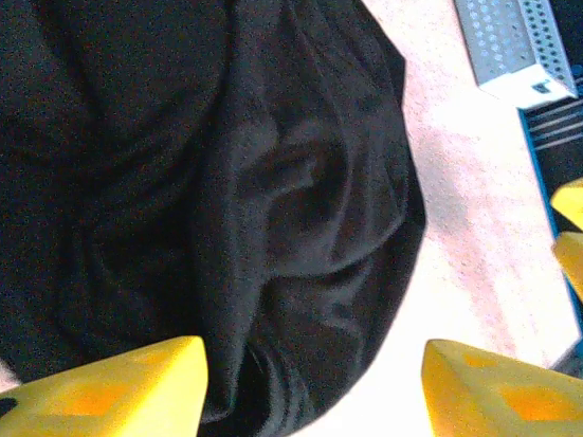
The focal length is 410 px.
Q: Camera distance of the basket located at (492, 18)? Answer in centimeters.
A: 54.7
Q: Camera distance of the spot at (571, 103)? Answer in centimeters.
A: 67.5
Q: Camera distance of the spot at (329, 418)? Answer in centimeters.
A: 25.1
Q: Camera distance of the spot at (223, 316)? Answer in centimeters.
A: 16.5
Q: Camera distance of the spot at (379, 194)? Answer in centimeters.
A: 27.0
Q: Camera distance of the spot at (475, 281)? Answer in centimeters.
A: 42.4
